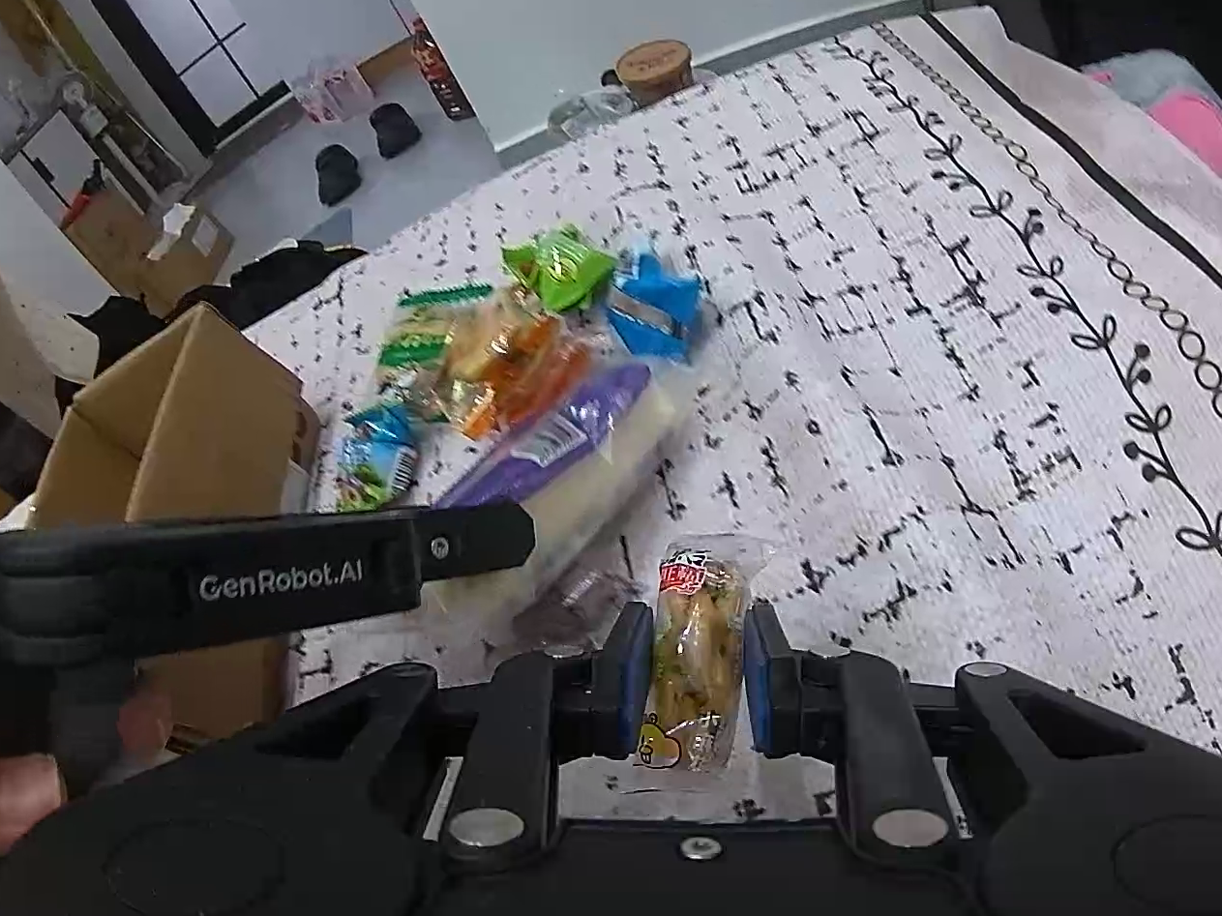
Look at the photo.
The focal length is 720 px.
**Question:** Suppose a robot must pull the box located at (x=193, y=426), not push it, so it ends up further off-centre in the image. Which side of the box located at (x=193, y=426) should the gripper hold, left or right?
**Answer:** Left.

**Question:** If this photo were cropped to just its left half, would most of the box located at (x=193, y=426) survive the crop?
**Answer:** Yes.

